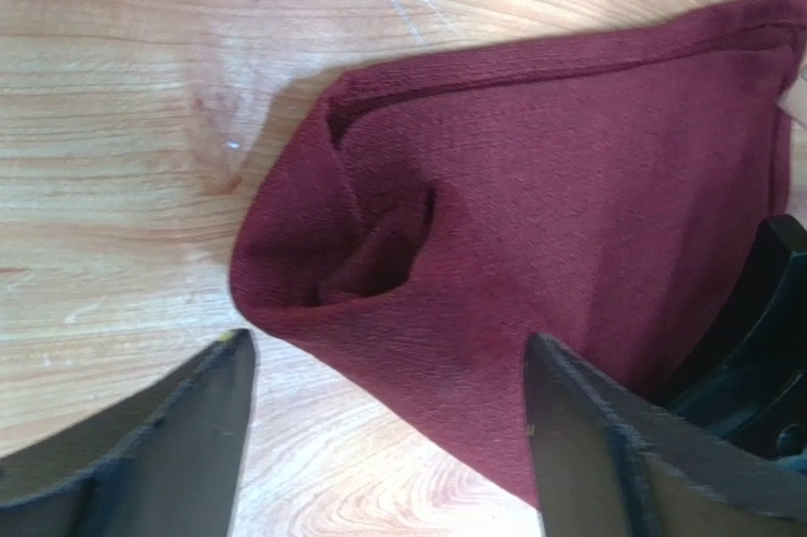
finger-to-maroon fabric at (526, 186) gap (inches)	3.1
